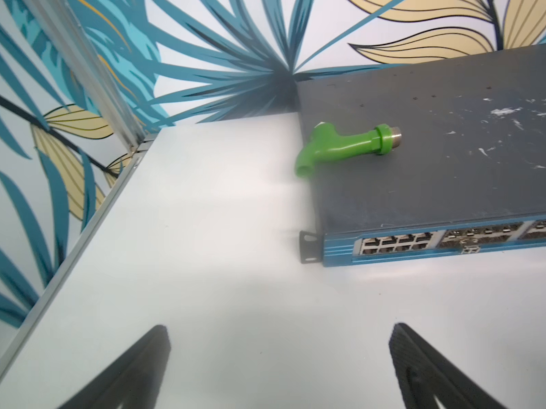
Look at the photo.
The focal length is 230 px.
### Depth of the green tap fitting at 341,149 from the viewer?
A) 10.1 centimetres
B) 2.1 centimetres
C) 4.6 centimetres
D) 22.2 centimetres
D)

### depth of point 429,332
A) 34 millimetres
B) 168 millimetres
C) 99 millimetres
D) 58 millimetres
B)

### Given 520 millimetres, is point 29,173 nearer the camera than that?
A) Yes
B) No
A)

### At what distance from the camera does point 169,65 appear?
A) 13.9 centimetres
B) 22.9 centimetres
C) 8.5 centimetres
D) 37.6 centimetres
D)

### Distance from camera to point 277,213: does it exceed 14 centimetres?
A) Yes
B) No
A)

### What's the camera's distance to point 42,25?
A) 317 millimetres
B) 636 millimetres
A)

